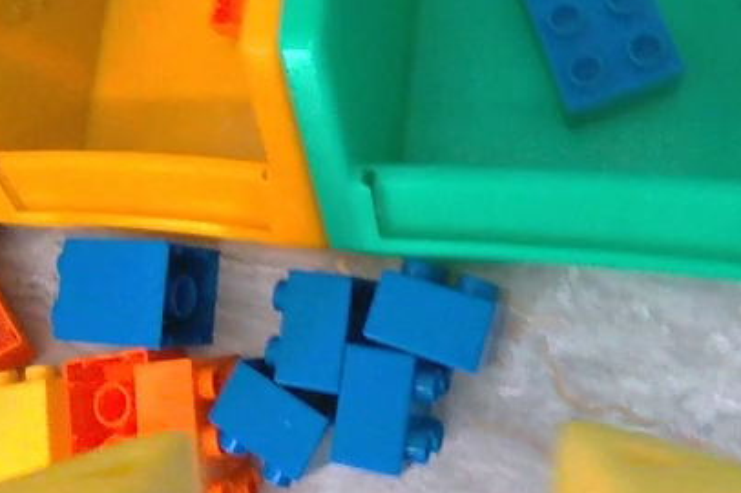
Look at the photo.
Input: Taking min over x of the image's centre point and the yellow-orange bin at [92, 181], which would be picked, the object or the centre?
Output: the object
Input: Which side should I shove the yellow-orange bin at [92, 181] from, left or right, so it slides out of the frame across the more distant side edge?
Output: left
Input: Which side of centre, right or left, is the only one the part of the green bin at [568, 209] is absent from?
Output: left
